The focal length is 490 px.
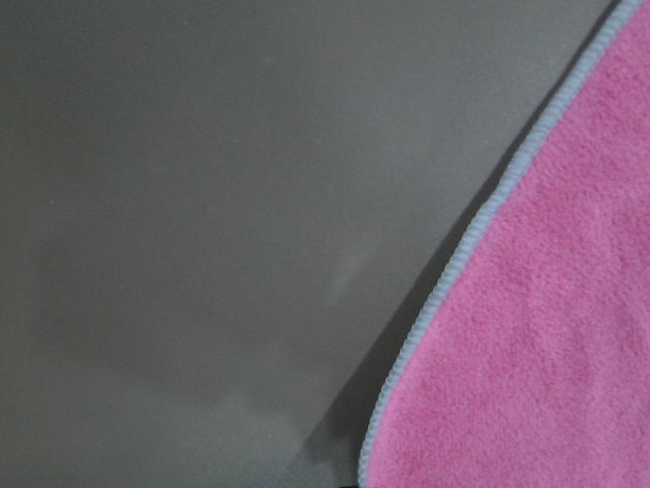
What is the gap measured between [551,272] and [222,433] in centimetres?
13.0

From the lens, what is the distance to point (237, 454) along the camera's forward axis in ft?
0.550

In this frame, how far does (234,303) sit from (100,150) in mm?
63

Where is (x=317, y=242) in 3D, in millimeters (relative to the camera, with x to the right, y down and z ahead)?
(-2, -1, 166)

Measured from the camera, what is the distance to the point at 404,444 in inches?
6.91

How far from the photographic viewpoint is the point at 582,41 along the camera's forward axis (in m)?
0.177

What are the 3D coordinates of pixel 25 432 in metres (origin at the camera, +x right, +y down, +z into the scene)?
(-0.094, 0.059, 0.154)

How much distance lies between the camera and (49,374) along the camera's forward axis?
0.154m

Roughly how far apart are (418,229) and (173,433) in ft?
0.352

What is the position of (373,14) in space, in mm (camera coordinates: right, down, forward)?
(16, -75, 162)

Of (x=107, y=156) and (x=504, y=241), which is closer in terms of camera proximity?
(x=107, y=156)

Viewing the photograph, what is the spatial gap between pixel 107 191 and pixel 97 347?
0.049 meters

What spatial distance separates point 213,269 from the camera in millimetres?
161

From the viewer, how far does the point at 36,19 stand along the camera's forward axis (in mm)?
145

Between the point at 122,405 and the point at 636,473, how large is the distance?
197 mm

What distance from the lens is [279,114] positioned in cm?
16.0

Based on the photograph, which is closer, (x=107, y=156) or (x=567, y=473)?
(x=107, y=156)

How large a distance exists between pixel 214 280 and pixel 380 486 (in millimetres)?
94

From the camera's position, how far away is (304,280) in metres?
0.166

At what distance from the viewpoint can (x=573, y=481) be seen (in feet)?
0.621
